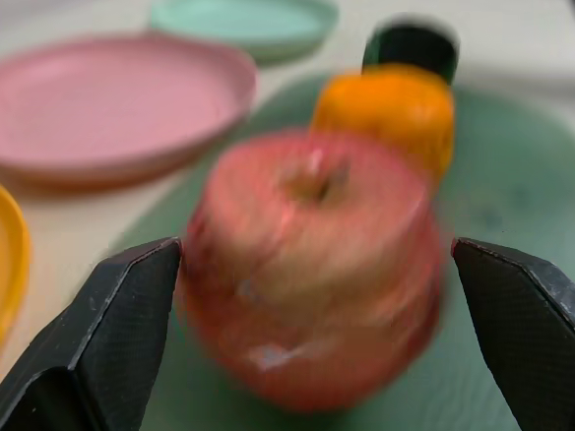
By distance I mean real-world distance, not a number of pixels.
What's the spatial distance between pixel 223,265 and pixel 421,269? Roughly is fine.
Best guess: 5 centimeters.
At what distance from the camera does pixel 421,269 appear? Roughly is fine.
The depth is 9 centimeters.
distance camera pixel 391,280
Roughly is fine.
8 centimeters from the camera.
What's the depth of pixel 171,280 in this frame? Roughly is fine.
Approximately 9 centimeters.
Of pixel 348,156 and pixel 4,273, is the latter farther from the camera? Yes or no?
yes
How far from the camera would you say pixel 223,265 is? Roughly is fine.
Close to 9 centimeters.
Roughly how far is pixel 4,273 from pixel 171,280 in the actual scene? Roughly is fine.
That's roughly 11 centimeters.
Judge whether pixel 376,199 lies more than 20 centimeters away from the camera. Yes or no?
no
